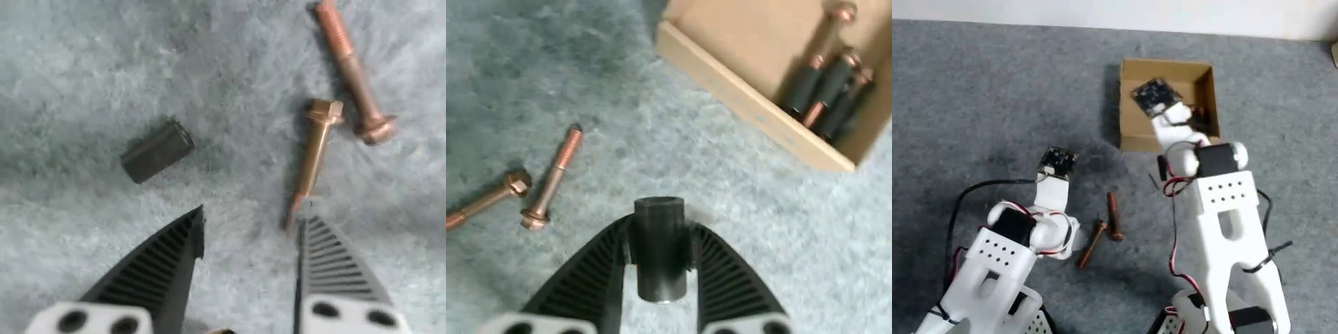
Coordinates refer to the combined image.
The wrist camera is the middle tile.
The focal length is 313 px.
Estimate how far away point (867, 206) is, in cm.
26.1
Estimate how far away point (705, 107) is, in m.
0.236
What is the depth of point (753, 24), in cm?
23.7
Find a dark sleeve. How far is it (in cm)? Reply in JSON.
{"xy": [659, 261], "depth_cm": 10.8}
